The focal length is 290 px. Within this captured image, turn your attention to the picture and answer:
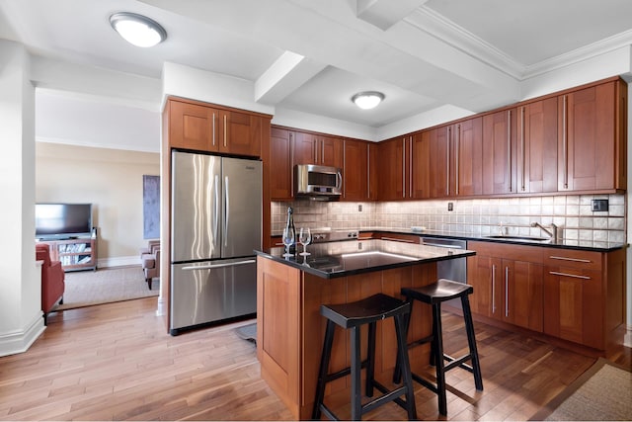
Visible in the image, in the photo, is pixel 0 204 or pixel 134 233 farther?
pixel 134 233

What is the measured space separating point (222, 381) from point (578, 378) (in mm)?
2555

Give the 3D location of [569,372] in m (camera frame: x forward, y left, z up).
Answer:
(2.20, -1.90, -1.21)

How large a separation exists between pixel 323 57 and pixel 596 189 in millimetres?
2658

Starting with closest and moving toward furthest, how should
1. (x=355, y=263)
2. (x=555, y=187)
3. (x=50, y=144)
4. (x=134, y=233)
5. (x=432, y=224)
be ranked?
(x=355, y=263) → (x=555, y=187) → (x=432, y=224) → (x=50, y=144) → (x=134, y=233)

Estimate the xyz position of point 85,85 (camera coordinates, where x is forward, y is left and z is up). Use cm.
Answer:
(298, 234, 128)

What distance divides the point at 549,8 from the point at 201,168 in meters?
3.18

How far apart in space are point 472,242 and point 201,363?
9.68ft

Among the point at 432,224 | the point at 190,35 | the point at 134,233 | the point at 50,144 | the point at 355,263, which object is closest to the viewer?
the point at 355,263

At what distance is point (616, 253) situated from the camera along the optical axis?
2543 millimetres

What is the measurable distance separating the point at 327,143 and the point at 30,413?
161 inches

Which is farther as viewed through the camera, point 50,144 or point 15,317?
point 50,144

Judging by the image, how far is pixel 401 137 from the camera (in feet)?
15.3

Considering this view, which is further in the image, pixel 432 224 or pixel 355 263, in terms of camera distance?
pixel 432 224

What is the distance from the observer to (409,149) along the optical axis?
4.54m

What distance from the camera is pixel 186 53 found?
8.96 ft

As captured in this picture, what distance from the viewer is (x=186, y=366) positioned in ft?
7.55

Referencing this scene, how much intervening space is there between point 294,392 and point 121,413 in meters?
1.04

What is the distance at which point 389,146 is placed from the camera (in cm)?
489

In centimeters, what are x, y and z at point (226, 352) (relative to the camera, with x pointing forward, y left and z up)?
(254, 77, -122)

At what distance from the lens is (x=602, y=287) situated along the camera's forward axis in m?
2.36

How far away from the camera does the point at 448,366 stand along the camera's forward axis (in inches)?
72.8

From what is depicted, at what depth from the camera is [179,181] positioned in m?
2.92
